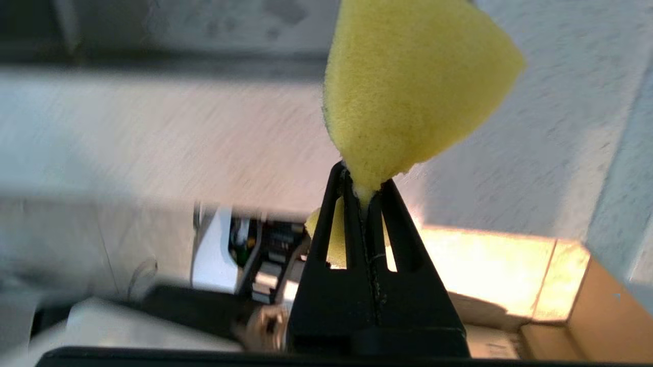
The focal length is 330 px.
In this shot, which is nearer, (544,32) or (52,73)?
(544,32)

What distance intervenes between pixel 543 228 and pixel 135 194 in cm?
30.9

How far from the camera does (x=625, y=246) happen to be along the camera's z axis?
0.700 feet

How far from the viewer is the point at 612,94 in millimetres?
196

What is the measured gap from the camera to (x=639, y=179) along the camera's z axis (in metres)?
0.199

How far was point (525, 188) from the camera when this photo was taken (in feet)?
0.732

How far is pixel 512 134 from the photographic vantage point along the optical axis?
213 mm

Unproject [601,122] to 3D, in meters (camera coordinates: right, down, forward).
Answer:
(0.169, -0.039, 0.201)

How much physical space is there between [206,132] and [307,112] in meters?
0.077

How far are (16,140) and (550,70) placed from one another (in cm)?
39.9

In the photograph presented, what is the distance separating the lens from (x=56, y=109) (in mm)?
251

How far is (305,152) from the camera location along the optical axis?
238 millimetres

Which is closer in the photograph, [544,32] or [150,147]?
[544,32]

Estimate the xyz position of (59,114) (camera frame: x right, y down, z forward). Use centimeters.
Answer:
(-20.8, -5.4, 25.3)

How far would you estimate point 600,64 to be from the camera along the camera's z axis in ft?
0.634

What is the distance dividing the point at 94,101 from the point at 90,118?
1.5 centimetres

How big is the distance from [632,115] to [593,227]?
0.075 m

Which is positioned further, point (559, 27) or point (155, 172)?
point (155, 172)

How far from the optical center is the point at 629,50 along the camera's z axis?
18.9 centimetres

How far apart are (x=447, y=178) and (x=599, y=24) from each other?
12.1cm

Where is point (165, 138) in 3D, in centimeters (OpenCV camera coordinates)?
(-12.3, -3.5, 24.7)
